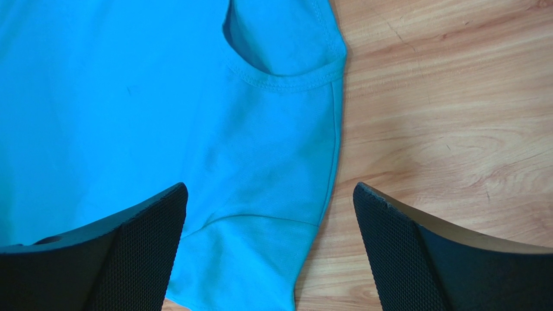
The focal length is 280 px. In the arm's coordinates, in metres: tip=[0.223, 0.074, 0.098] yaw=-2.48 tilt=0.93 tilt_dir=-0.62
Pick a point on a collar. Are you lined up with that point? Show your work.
Collar: at (285, 81)
Where the gripper would land if lowered straight down: (312, 174)
Gap right in the image ~ -0.021 m
Gap up in the image ~ 0.079 m
Image right, in the arm's axes = (cos(yaw), sin(yaw)) = (cos(-2.48), sin(-2.48)) = (-0.789, -0.614)
Image up, in the arm's axes = (-sin(yaw), cos(yaw)) = (0.614, -0.789)
Move = gap right * image right + gap up * image up = -0.021 * (-0.789, -0.614) + 0.079 * (0.614, -0.789) = (0.065, -0.049) m
Goal = tip + move = (0.223, 0.074) + (0.065, -0.049) = (0.288, 0.025) m
Length of the move = sqrt(0.065**2 + (-0.049)**2) = 0.081 m
Lined up (within 0.02 m)? 0.081 >= 0.02, so no
